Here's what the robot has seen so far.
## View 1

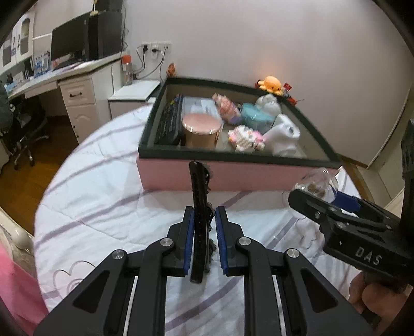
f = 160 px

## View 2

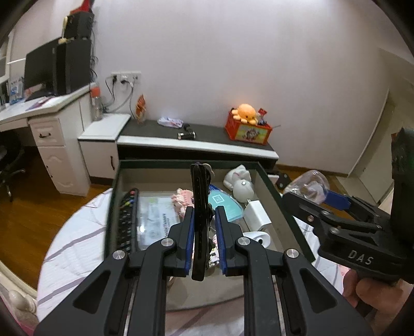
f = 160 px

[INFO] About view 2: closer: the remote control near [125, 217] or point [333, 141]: the remote control near [125, 217]
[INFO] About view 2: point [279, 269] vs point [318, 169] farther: point [318, 169]
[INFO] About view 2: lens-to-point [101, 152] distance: 91 cm
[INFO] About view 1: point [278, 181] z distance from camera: 18 cm
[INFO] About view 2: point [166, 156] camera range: 102 cm
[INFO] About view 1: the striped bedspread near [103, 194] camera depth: 15 cm
